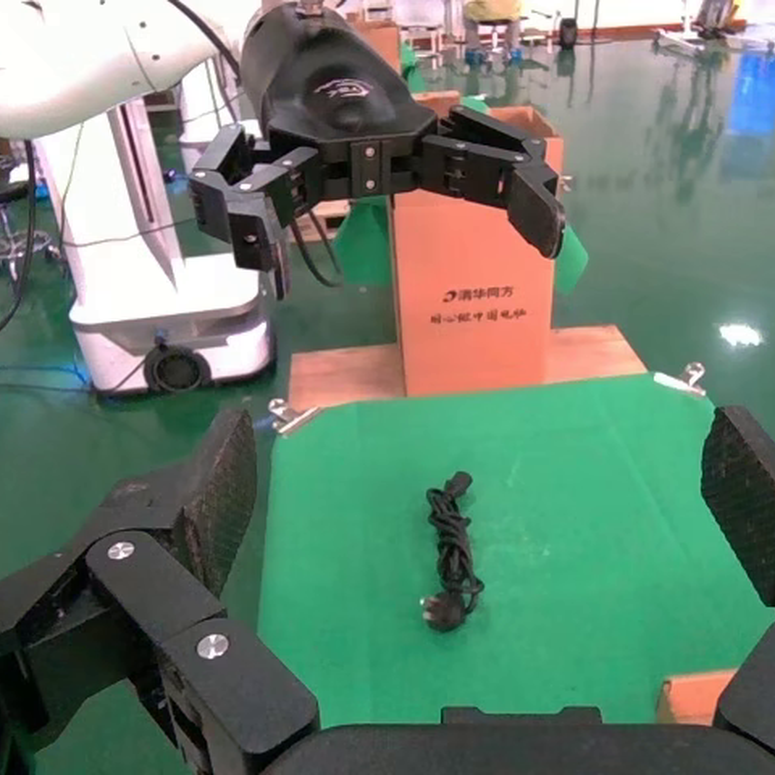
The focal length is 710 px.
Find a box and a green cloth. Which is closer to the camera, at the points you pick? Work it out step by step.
Box: at (475, 278), depth ≈ 177.3 cm
Green cloth: at (617, 606), depth ≈ 69.7 cm
Comparison: 69.7 < 177.3
Answer: green cloth
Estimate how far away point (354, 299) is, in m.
2.66
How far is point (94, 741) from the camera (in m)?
1.24
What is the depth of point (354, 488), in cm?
85.7
